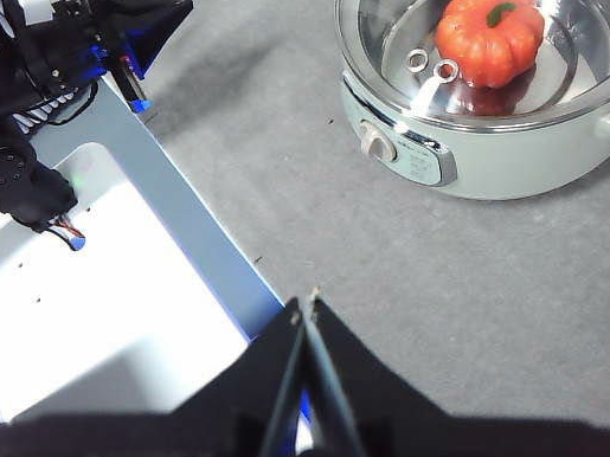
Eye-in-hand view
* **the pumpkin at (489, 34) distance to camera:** 40 cm
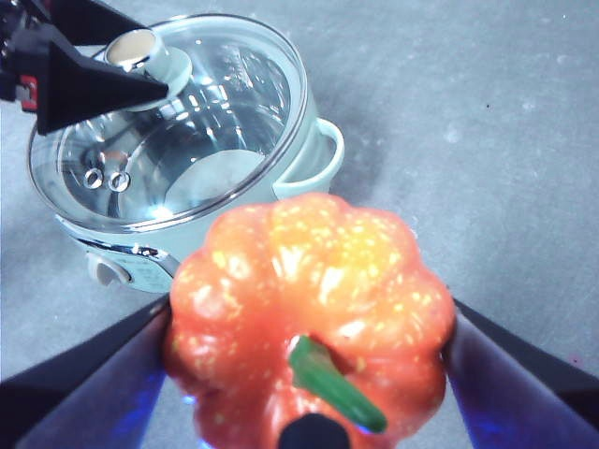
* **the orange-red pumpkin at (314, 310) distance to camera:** 9 cm
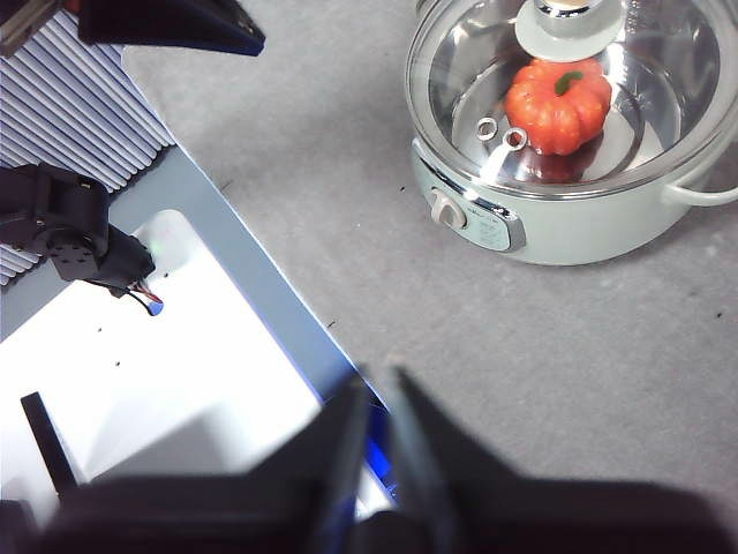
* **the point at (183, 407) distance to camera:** 51 cm
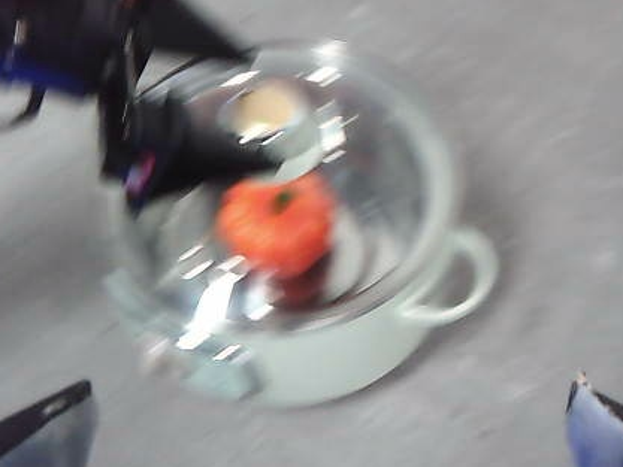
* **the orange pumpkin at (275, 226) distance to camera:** 46 cm
